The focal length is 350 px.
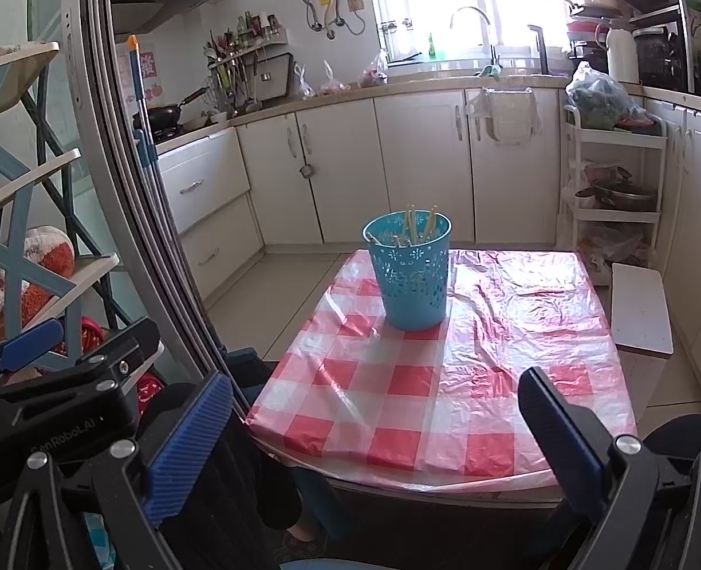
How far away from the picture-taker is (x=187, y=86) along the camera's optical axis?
179.9 centimetres

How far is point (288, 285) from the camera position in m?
1.608

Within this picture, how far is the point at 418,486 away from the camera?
0.325m

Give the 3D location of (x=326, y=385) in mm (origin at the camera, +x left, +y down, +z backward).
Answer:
(34, 140, -475)

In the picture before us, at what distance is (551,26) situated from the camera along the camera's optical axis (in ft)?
3.984

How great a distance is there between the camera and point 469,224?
4.694 ft

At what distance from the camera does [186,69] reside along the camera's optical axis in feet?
5.734

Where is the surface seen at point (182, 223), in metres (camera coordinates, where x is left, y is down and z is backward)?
(0.687, -0.243, -1.303)

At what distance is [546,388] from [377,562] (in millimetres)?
740

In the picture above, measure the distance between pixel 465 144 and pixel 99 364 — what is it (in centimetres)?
139.0

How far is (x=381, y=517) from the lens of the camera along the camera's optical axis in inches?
26.35

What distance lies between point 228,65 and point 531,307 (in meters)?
2.098

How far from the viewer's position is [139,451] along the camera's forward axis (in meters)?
0.069

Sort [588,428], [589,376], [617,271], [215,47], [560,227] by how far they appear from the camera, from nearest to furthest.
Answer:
[588,428], [589,376], [617,271], [560,227], [215,47]

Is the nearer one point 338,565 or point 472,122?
point 338,565

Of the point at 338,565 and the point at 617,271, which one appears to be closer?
the point at 338,565

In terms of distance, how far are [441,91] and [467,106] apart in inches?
4.57

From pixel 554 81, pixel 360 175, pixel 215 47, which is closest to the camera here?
pixel 554 81

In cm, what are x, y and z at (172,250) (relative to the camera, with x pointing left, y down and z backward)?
(40.7, -7.6, -72.9)

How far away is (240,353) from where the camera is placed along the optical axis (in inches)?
34.52

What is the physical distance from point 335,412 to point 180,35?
7.735ft

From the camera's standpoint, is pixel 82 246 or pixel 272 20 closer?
pixel 82 246

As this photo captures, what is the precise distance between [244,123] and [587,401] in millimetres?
1690
